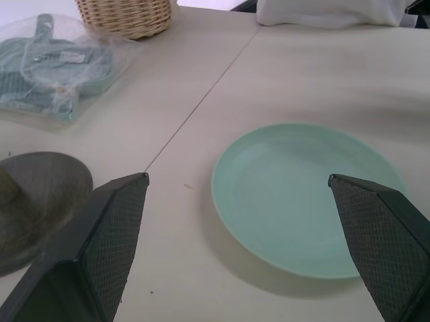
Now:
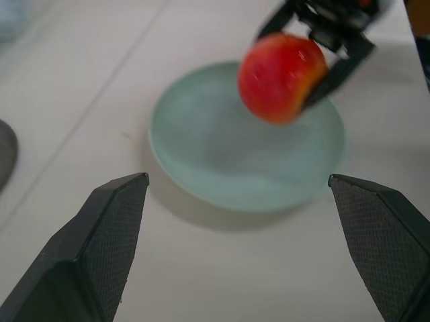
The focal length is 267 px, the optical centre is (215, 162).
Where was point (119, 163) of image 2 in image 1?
[179, 212]
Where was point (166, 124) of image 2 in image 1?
[226, 179]
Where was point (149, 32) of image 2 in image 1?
[214, 92]
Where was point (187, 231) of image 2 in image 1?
[242, 290]
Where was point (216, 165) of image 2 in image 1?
[274, 224]
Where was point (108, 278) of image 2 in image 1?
on the gripper
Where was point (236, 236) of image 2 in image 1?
[293, 304]
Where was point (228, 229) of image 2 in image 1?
[285, 295]
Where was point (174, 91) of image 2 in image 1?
[236, 148]
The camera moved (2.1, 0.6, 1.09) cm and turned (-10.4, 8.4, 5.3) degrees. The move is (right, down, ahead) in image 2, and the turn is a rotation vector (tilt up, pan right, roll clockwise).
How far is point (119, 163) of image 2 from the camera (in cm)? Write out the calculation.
In image 1: (179, 212)
Lens distortion: small
Corrected for the turn = (179, 212) rotated by (10.4, -8.4, -5.3) degrees = (142, 169)
Disparity in x = 142 - 119 = 23 px
Pixels from centre = 142 - 215 = -73 px
Depth = (focal length * move right - pixels from centre * move ahead) / disparity = (267 * 2.1 - (-73) * 1.09) / 23 = (560.7 - (-79.57)) / 23 = 640.27 / 23 = 27.8 cm
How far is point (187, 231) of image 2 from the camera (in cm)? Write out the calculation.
In image 1: (242, 290)
Lens distortion: small
Corrected for the turn = (242, 290) rotated by (10.4, -8.4, -5.3) degrees = (211, 233)
Disparity in x = 211 - 187 = 24 px
Pixels from centre = 211 - 215 = -4 px
Depth = (focal length * move right - pixels from centre * move ahead) / disparity = (267 * 2.1 - (-4) * 1.09) / 24 = (560.7 - (-4.36)) / 24 = 565.06 / 24 = 23.5 cm
